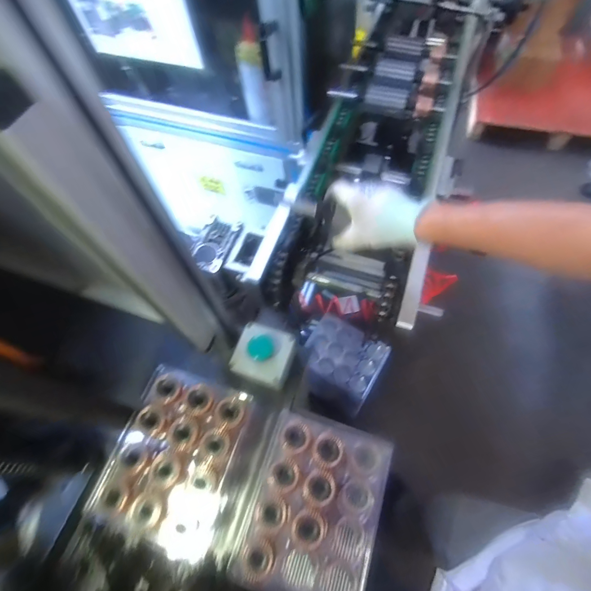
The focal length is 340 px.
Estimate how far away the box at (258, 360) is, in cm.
52.3
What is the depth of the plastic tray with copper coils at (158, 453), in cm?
44.1
